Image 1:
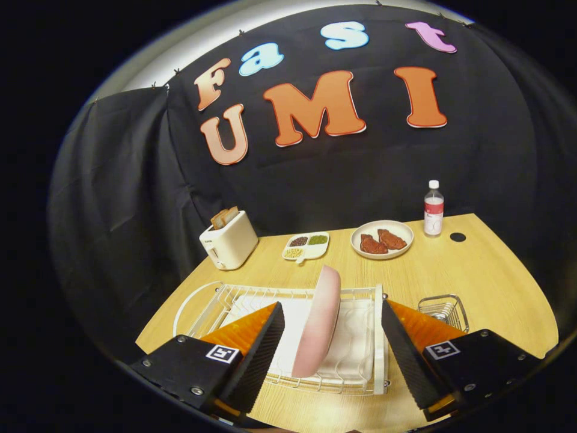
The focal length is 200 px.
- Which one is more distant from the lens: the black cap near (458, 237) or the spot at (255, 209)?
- The spot at (255, 209)
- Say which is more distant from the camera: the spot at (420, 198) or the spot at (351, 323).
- The spot at (420, 198)
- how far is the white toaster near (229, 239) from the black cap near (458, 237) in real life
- About 717 mm
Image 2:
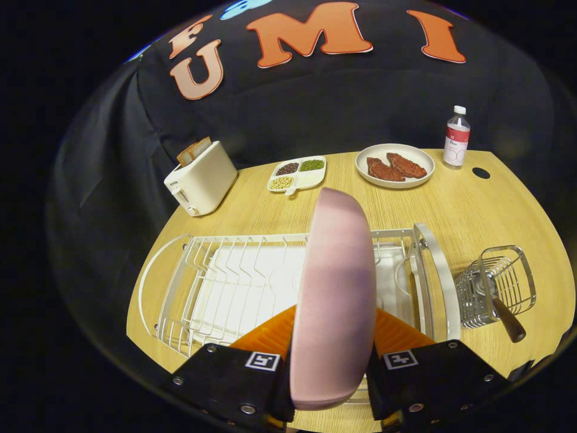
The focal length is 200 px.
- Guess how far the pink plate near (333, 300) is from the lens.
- About 77 mm
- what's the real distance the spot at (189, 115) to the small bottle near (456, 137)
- About 931 mm
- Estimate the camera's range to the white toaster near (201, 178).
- About 470 mm
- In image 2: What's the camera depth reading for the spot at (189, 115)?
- About 652 mm
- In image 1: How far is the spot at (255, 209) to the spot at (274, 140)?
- About 381 mm
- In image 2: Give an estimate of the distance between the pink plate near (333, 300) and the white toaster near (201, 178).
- About 489 mm
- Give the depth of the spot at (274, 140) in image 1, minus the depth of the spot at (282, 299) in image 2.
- 462 mm
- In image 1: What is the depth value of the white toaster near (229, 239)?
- About 627 mm
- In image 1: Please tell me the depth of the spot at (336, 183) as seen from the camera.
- About 716 mm
